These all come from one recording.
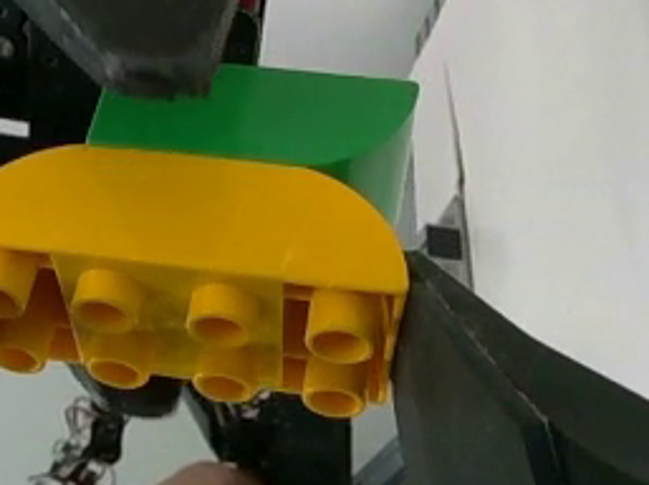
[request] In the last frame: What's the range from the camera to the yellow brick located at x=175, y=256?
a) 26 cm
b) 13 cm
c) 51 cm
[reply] b
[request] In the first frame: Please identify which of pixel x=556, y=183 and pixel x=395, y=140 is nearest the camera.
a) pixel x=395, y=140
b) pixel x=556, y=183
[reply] a
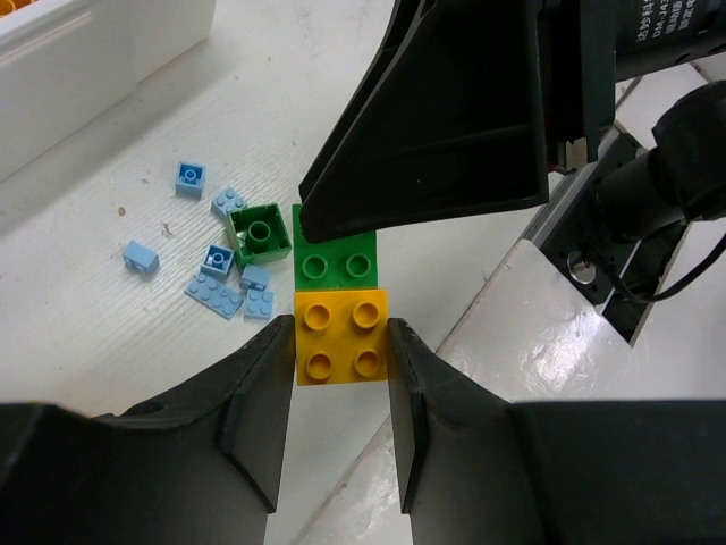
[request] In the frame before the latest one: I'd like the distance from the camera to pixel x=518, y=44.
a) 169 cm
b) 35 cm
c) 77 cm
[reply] c
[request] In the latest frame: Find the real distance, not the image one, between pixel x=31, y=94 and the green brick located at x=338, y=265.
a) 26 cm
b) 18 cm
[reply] b
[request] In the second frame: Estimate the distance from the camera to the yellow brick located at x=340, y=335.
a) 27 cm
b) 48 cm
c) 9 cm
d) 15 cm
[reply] d
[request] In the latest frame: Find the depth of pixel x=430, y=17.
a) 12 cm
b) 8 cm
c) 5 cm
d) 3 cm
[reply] a
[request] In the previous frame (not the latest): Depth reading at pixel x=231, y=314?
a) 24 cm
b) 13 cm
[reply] b
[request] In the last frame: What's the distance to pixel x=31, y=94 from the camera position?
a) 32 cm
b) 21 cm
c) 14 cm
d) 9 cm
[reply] b
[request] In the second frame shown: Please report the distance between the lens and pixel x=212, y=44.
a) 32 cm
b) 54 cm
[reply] a
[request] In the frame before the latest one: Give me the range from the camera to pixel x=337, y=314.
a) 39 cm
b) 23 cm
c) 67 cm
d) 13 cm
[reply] d
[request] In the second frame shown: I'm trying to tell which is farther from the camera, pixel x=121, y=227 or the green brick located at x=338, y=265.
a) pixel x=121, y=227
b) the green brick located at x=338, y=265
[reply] a
